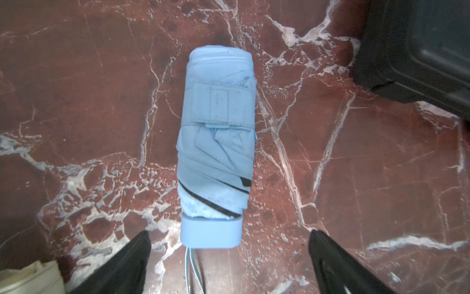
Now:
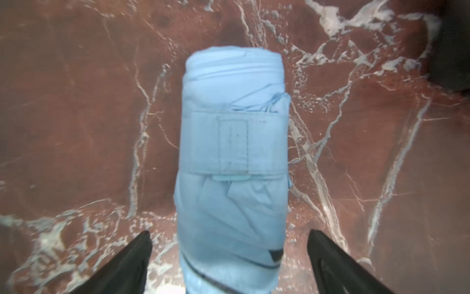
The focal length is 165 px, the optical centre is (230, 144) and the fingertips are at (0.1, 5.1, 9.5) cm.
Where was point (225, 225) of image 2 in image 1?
[212, 158]
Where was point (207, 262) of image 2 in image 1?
[199, 185]
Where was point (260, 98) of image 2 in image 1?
[237, 78]
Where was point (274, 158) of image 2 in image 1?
[244, 116]
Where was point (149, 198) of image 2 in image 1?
[155, 153]
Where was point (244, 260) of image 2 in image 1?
[224, 183]
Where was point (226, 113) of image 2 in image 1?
[215, 85]
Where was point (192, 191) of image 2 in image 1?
[191, 136]
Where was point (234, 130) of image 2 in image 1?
[220, 95]
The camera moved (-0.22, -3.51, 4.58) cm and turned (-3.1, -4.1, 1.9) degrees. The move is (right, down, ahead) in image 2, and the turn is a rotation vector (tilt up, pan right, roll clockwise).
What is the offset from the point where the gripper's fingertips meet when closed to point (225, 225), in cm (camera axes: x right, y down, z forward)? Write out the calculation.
Same point in image 1: (212, 158)
Lens distortion: small
With the camera's turn undone = (212, 158) rotated by (3.1, 4.1, -1.9) degrees = (224, 149)
Disparity in y = 149 - 225 = -76 px
Pixels from centre = 149 - 144 = 5 px
Depth = (focal length * move down - pixels from centre * move ahead) / disparity = (165 * (-3.51) - 5 * 4.58) / (-76) = (-579.15 - 22.9) / (-76) = -602.05 / (-76) = 7.9 cm
Right of the camera ~ -0.3 cm
Down from the camera ~ 3.6 cm
From the fingertips = (right, down, depth) - fingertips = (-0.3, 3.6, 7.9) - (0.1, 5.1, 9.5) = (-0.4, -1.5, -1.6) cm
Is that point where the fingertips would close? no
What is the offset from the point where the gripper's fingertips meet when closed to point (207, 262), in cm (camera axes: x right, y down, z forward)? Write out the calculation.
Same point in image 1: (199, 185)
Lens distortion: small
With the camera's turn undone = (199, 185) rotated by (3.1, 4.1, -1.9) degrees = (213, 176)
Disparity in y = 176 - 262 = -86 px
Pixels from centre = 176 - 144 = 32 px
Depth = (focal length * move down - pixels from centre * move ahead) / disparity = (165 * (-3.51) - 32 * 4.58) / (-86) = (-579.15 - 146.56) / (-86) = -725.71 / (-86) = 8.4 cm
Right of the camera ~ -1.2 cm
Down from the camera ~ 5.6 cm
From the fingertips = (right, down, depth) - fingertips = (-1.2, 5.6, 8.4) - (0.1, 5.1, 9.5) = (-1.3, 0.5, -1.1) cm
Is that point where the fingertips would close? yes
